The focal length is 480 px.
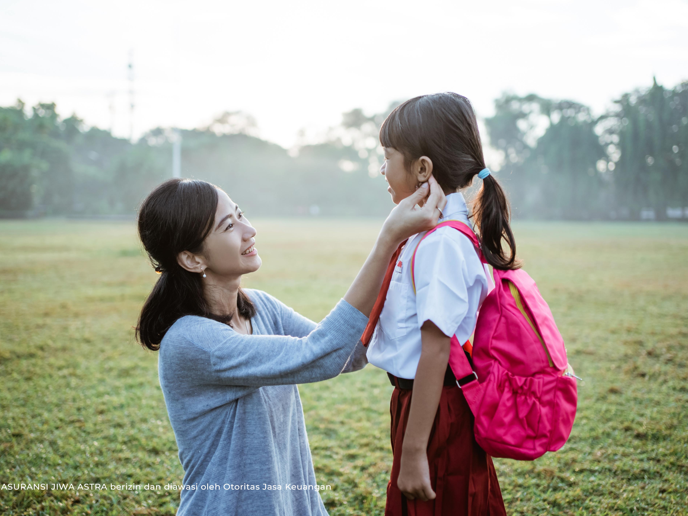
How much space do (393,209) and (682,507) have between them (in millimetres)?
2431

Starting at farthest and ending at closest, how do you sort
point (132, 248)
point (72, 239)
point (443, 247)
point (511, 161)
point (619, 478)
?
point (511, 161), point (72, 239), point (132, 248), point (619, 478), point (443, 247)

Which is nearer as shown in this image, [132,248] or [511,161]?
[132,248]

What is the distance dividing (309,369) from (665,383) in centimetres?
432

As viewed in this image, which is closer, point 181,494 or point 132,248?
point 181,494

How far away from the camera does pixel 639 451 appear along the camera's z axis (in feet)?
10.1

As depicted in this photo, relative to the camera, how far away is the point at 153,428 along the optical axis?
3527 millimetres

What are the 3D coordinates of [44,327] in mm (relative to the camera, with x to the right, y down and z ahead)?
(-3913, 909, 6213)

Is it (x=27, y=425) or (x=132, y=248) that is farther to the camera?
(x=132, y=248)

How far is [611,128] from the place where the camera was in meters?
34.3

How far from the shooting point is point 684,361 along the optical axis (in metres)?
4.81

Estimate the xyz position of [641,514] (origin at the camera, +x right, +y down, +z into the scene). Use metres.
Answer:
(1.52, 1.31, 2.43)

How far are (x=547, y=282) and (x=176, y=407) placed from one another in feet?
31.0

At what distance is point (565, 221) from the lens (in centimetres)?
4093

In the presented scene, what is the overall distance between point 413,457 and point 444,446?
0.10 m

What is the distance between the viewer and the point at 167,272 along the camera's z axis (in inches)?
58.6

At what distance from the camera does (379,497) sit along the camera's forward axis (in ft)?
8.74

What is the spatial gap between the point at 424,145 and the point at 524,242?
18551mm

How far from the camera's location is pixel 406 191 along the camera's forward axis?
1513 millimetres

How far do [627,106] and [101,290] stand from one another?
28745 mm

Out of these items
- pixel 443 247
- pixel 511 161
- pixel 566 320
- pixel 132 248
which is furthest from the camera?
pixel 511 161

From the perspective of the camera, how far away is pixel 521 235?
23.6 meters

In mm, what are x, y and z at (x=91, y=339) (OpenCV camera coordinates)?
(-3065, 983, 5756)
